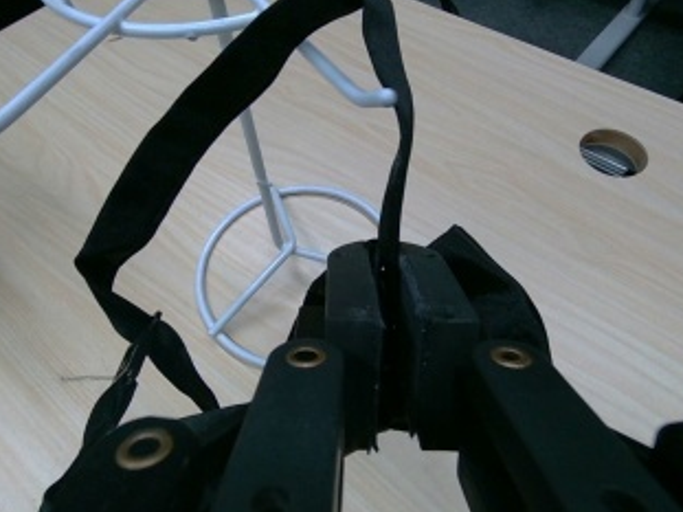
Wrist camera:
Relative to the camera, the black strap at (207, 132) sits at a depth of 9.5 centimetres.
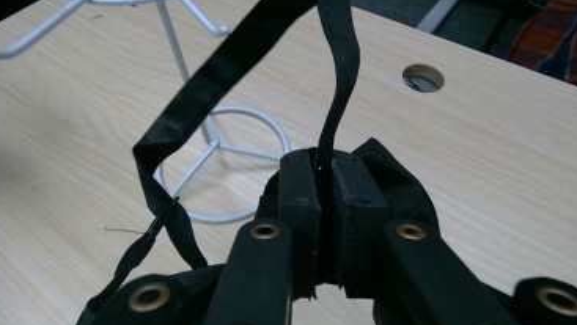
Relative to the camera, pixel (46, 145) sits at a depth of 36.4 centimetres.
